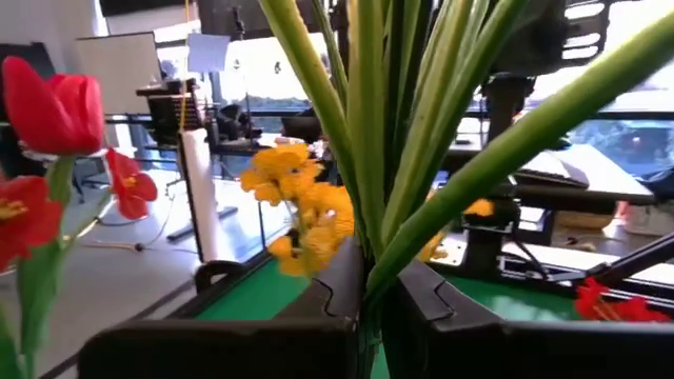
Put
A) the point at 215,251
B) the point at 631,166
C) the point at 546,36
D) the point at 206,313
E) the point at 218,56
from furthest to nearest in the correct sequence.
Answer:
the point at 218,56, the point at 631,166, the point at 215,251, the point at 206,313, the point at 546,36

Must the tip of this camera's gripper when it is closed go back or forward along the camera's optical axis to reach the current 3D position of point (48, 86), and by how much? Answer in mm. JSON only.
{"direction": "forward", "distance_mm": 50}

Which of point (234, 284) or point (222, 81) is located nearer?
point (234, 284)

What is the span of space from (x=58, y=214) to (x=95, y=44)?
4.42 m

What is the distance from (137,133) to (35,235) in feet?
14.28

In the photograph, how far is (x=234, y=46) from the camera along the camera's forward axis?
3617 mm

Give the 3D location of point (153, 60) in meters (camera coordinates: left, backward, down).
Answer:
(1.913, -3.458, -1.354)

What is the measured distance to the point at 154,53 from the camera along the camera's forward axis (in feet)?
11.29

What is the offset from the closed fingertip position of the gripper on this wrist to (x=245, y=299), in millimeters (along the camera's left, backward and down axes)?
(156, -415, 145)

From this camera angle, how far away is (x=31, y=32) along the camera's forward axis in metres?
3.61

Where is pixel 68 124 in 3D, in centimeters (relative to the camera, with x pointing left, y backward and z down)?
(13.1, -16.2, -3.3)

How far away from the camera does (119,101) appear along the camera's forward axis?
11.825ft

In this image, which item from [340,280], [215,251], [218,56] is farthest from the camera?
[218,56]

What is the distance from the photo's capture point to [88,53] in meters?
3.51

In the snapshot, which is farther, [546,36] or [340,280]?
[546,36]

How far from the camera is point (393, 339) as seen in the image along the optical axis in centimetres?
7.9

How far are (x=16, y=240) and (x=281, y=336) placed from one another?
13.7cm

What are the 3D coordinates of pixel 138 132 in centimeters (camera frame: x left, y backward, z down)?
(227.8, -382.2, -68.6)

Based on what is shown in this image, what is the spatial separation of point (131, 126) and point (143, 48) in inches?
34.57

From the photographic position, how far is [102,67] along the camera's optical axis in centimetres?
353.2

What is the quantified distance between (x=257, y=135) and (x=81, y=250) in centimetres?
162.9

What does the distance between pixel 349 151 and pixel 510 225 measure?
516 mm

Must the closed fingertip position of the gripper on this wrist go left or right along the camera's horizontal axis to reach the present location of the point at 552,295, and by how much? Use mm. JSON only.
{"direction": "right", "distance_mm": 310}

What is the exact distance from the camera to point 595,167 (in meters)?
0.94

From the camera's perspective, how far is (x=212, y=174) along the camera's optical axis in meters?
2.19

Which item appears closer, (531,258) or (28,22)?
(531,258)

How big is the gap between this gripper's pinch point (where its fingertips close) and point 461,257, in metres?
0.54
